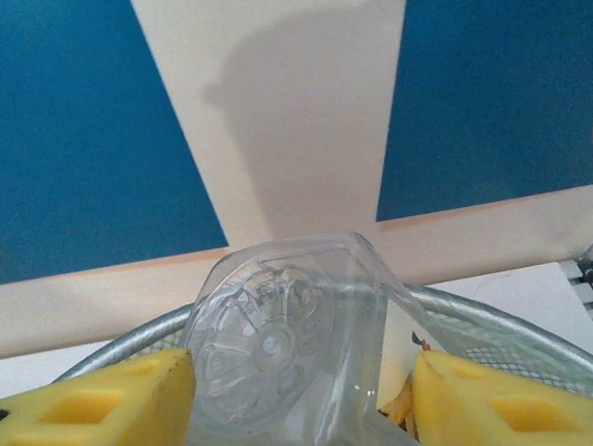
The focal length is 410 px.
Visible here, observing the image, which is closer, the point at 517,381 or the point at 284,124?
the point at 517,381

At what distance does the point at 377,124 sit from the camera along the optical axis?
25.2cm

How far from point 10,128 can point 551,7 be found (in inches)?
11.37

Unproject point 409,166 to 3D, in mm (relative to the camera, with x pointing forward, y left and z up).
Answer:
(289, -81, 40)

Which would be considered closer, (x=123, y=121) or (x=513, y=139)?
(x=123, y=121)

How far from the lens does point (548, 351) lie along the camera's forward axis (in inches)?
5.05

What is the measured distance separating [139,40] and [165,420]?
171 millimetres

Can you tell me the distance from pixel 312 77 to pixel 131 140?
10.9cm

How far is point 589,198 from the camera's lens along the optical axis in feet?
1.191

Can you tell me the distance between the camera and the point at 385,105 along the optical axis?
0.240 meters

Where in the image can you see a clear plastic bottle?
(290, 359)

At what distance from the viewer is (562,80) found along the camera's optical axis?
24.5 cm

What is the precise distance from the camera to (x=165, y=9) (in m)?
0.178

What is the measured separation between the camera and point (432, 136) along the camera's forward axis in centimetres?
26.7

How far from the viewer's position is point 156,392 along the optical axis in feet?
0.238

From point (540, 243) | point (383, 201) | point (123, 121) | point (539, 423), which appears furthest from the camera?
point (540, 243)

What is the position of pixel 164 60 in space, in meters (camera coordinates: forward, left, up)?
(0.197, 0.064, 0.079)

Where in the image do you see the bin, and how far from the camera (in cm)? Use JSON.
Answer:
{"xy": [486, 322], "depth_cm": 13.5}

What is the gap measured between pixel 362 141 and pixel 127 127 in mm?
141
